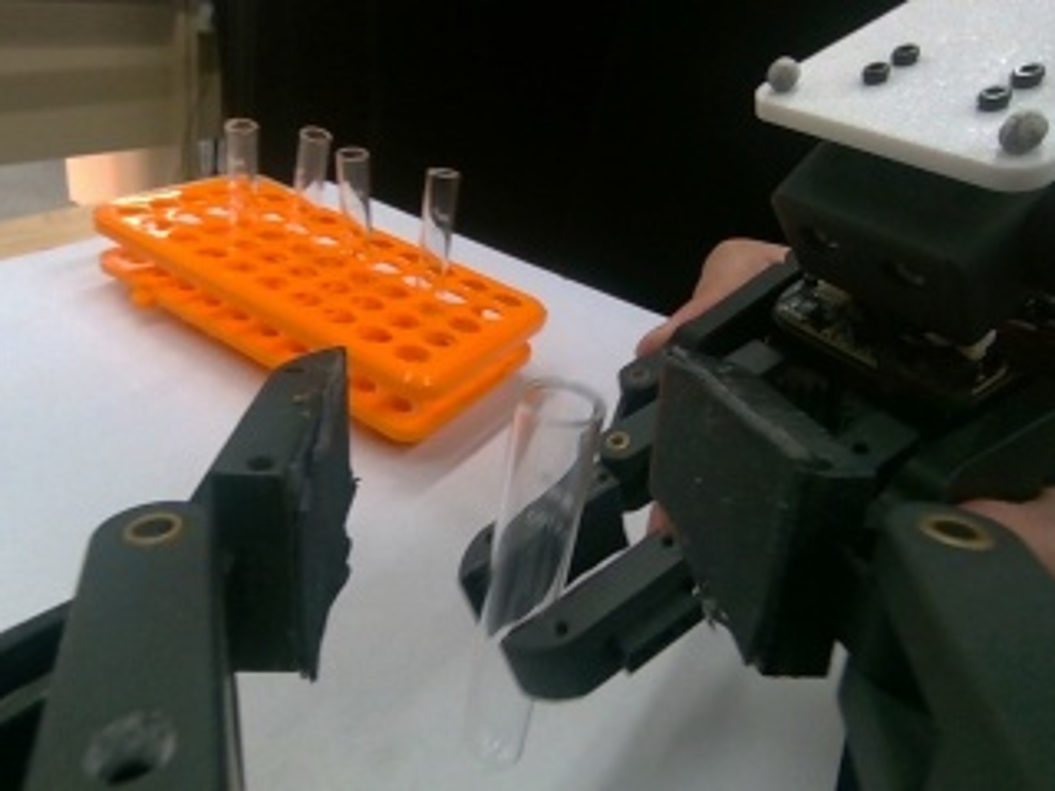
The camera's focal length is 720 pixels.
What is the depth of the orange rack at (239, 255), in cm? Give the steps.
True span: about 24.6 cm
Edges: (104, 208), (496, 382)
Apparent span = sqrt((496 - 104)^2 + (382 - 208)^2) = 429 px
Distance from the camera = focal length * true span / apparent span = 720 * 24.6 / 429 = 41.3 cm
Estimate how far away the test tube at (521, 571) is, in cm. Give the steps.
True span: about 1.3 cm
Edges: (492, 565), (560, 579)
Apparent span = sqrt((560 - 492)^2 + (579 - 565)^2) = 69 px
Distance from the camera = focal length * true span / apparent span = 720 * 1.3 / 69 = 13.6 cm
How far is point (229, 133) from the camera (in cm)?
34.9
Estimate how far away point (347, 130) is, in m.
1.434
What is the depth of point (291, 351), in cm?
36.9
